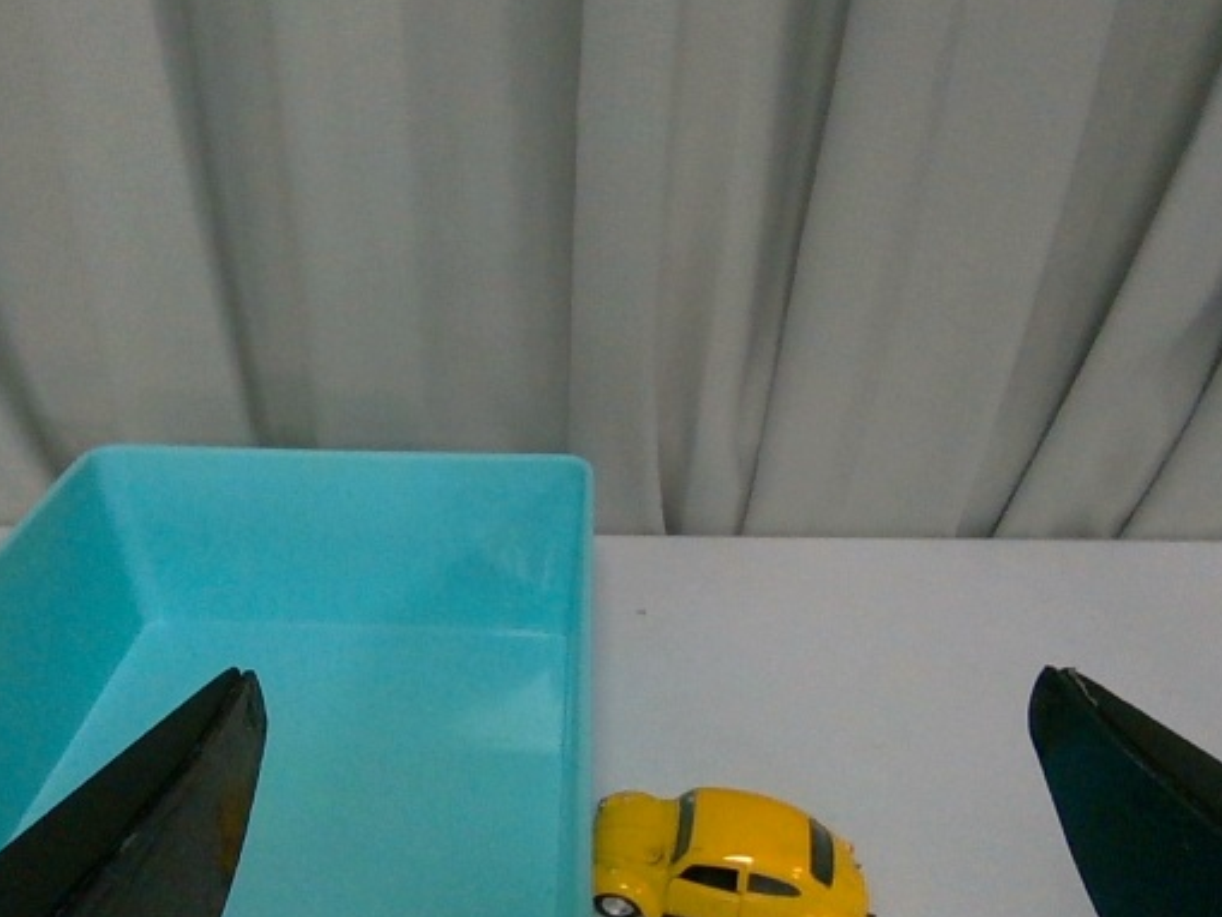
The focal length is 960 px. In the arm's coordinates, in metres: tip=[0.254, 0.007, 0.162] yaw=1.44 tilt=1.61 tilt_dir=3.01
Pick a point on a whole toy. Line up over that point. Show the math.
Whole toy: pixel (728, 867)
Spot straight below the gripper: below the image
Offset right in the image: about 0.061 m
Offset up in the image: about 0.152 m
Image right, in the arm's axes = (cos(yaw), sin(yaw)) = (cos(1.44), sin(1.44)) = (0.130, 0.991)
Image up, in the arm's axes = (-sin(yaw), cos(yaw)) = (-0.991, 0.130)
Move = offset right * image right + offset up * image up = 0.061 * (0.130, 0.991) + 0.152 * (-0.991, 0.130) = (-0.143, 0.080) m
Target = tip + move = (0.254, 0.007) + (-0.143, 0.080) = (0.111, 0.087) m
Length of the move = sqrt((-0.143)^2 + 0.080^2) = 0.164 m
Lined up already (within 0.02 m)? 0.164 >= 0.02, so no
